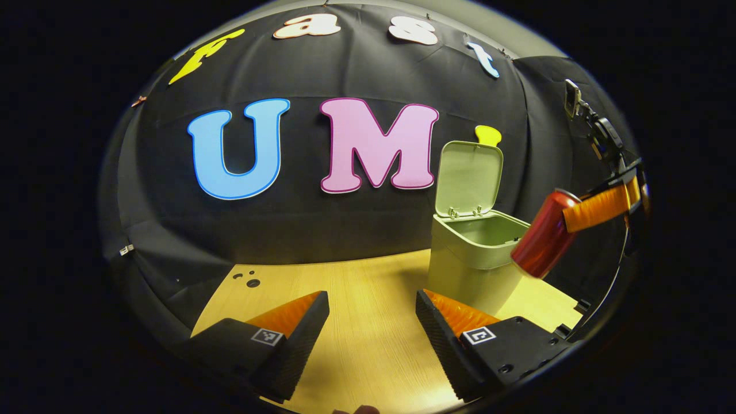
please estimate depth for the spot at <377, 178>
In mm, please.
398 mm
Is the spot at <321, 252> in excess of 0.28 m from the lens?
yes
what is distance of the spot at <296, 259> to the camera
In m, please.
0.494 m
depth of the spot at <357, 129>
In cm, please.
34.1 cm
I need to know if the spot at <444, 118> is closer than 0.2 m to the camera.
no
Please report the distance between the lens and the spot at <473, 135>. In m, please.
0.391 m
